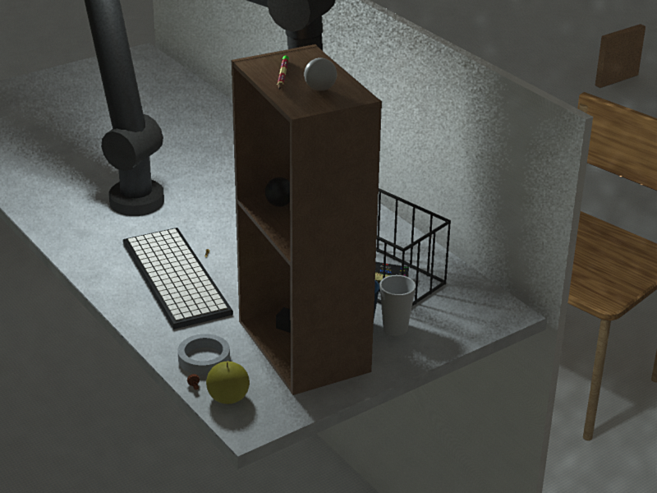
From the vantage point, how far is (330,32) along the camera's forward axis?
3.085 meters

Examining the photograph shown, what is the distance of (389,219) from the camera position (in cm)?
302.0

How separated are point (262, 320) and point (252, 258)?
0.146 meters

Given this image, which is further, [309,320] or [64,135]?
[64,135]

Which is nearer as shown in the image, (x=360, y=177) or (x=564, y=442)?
(x=360, y=177)

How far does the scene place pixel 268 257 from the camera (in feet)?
8.551

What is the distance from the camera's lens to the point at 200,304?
2.690 meters

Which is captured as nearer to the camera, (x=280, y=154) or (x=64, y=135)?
(x=280, y=154)

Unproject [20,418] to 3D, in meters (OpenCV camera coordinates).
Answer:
(-0.913, 0.511, 3.838)

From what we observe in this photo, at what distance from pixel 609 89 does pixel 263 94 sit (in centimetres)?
383.6

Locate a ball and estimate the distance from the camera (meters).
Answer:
(320, 74), 2.212 meters

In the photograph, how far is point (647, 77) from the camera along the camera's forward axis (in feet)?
19.416

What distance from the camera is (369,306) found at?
8.015 ft

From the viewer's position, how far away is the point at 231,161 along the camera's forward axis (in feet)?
10.659

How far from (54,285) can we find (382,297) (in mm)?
2113

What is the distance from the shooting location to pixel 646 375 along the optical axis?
4.053 m

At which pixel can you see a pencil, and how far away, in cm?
[282,71], 229.0 cm

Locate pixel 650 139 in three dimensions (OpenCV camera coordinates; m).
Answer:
(0.920, -0.307, 3.698)

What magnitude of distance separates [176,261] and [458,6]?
4109 mm
